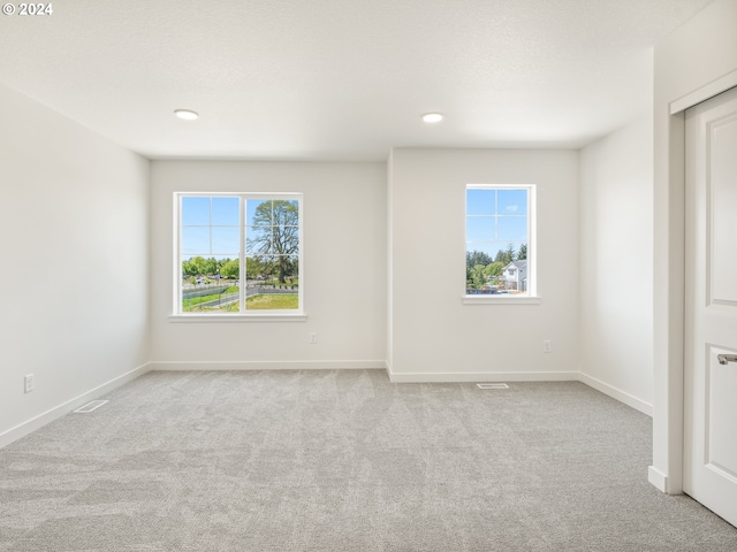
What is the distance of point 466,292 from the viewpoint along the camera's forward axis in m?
4.50

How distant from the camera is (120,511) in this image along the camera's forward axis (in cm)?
202

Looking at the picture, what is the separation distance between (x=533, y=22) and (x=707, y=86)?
89 cm

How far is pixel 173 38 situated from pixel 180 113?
3.76ft

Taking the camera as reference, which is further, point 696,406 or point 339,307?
point 339,307

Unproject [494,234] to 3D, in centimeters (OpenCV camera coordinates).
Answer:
(142, -47, 459)

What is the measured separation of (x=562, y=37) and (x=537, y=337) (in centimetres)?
304

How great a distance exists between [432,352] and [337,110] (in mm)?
2575

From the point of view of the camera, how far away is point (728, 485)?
1928mm

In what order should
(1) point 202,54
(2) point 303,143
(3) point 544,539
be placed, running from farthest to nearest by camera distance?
1. (2) point 303,143
2. (1) point 202,54
3. (3) point 544,539

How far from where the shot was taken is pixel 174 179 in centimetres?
482

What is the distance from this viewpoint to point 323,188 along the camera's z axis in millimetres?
4891

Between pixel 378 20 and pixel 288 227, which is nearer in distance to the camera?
pixel 378 20

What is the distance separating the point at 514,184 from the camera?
14.6ft

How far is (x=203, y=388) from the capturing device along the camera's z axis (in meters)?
4.12

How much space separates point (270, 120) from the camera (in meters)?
3.46

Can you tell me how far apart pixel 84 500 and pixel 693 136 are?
3.68 meters

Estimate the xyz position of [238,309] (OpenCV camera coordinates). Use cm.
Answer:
(-159, 42, 502)

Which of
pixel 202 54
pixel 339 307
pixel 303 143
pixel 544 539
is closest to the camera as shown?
pixel 544 539

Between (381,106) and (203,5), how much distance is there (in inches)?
59.5

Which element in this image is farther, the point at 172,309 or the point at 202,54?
the point at 172,309

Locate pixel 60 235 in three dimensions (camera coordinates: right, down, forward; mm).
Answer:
(-2526, -335, 3350)

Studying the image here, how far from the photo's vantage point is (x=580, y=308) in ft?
14.5
